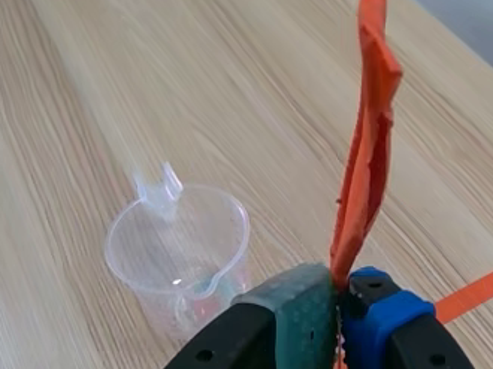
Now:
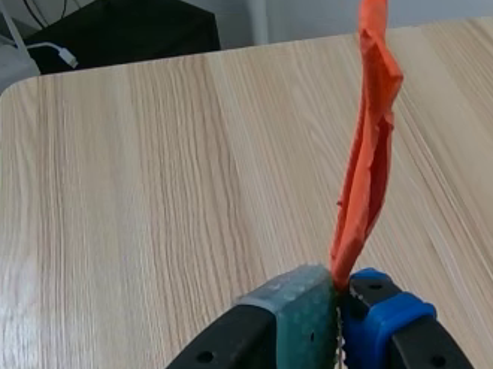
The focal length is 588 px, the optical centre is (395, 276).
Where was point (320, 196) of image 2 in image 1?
[136, 62]
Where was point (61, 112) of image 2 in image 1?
out of view
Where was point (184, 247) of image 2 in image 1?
[23, 113]
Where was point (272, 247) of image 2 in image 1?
[100, 102]
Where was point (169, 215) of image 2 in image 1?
[6, 94]
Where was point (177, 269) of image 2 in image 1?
[20, 129]
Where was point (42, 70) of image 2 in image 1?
out of view
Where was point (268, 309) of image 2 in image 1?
on the gripper
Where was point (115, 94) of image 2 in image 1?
out of view
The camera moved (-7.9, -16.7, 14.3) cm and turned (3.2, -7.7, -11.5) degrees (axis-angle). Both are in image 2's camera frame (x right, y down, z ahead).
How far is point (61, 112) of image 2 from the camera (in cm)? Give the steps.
Same point in image 1: out of view, so can't triangulate
Depth by eye ≈ 57.2 cm
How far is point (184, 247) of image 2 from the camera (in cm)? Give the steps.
Same point in image 1: (23, 113)
Lens distortion: too large to triangulate
Depth by eye ≈ 48.5 cm
